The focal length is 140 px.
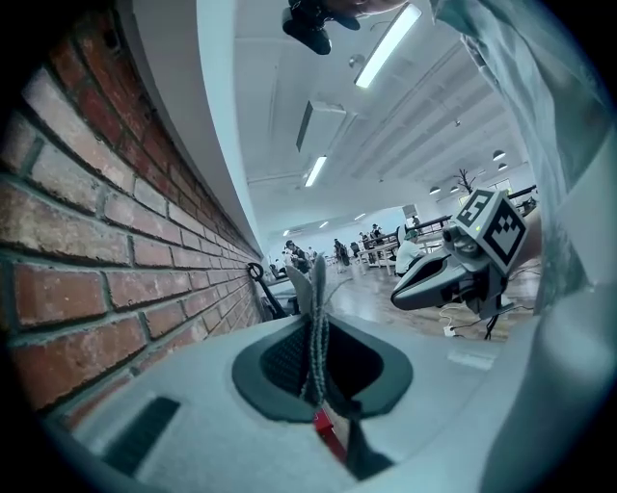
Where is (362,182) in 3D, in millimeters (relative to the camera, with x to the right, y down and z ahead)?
(1833, -2150, 4824)

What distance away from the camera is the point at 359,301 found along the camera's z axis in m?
2.568

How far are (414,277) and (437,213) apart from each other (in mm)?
7037

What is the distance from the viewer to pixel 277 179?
3.158 m

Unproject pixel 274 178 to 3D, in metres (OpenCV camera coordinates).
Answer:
(-0.846, -1.450, 3.083)

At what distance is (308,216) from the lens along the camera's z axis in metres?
4.426

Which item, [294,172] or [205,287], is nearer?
[205,287]

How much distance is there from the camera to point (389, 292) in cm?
248.2

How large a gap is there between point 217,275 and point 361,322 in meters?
0.601

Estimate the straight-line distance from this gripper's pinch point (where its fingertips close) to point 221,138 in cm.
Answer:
51.7

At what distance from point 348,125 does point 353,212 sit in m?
2.953

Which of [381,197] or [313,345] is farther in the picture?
[381,197]

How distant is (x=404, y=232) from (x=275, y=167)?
359.6 cm

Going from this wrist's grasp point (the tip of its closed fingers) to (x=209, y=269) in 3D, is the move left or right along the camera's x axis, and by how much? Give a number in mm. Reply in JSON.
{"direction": "left", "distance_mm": 377}

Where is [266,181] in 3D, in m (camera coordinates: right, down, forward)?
(-1.031, -1.399, 3.105)

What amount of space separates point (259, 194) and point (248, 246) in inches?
108.94

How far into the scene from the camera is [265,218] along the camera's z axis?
13.572ft

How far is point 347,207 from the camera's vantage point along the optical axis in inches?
183.72

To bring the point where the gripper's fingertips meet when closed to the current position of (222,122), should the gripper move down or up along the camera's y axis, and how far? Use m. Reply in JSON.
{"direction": "up", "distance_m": 0.433}

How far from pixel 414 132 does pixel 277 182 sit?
12.620 ft

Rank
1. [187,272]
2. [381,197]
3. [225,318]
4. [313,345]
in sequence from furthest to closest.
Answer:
[381,197], [225,318], [187,272], [313,345]

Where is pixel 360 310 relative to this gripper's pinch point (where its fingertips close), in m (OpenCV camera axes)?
(0.788, 1.071, 2.087)

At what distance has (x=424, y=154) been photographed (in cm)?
366.9

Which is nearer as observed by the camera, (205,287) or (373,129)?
(205,287)

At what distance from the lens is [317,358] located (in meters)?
0.078

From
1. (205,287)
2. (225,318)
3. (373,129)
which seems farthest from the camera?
(373,129)

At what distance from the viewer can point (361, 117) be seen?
235.7 cm
